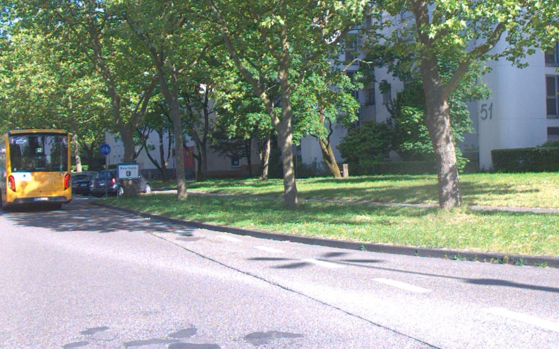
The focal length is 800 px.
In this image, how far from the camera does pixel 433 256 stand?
1375 cm

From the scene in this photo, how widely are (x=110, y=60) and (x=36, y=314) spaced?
3191 cm

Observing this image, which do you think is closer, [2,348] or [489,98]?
[2,348]

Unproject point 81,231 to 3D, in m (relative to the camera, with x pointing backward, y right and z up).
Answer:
(-21.69, -5.27, -1.45)

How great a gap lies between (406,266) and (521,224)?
5029mm

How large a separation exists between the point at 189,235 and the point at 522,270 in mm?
9748

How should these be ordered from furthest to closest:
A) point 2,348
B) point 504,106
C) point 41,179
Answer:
point 504,106, point 41,179, point 2,348

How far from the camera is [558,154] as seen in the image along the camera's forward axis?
37561 millimetres

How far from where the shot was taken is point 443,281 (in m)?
10.5

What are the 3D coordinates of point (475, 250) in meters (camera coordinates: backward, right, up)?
(-13.34, 3.32, -1.23)

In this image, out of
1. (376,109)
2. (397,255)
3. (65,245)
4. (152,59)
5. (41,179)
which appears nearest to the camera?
(397,255)

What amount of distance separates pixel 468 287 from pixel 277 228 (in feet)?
28.9

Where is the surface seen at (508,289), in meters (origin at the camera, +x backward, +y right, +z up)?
(-9.74, 2.85, -1.36)

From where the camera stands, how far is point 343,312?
860 cm

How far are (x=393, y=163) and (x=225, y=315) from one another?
42.0 metres

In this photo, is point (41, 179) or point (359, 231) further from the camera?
point (41, 179)

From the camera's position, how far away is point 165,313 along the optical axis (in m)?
8.81

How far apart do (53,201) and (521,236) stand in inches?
942

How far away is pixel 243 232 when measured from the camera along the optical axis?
63.8 feet

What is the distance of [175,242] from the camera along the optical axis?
698 inches

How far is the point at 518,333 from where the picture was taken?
23.3 ft

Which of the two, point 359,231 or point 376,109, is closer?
point 359,231

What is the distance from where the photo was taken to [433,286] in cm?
1014
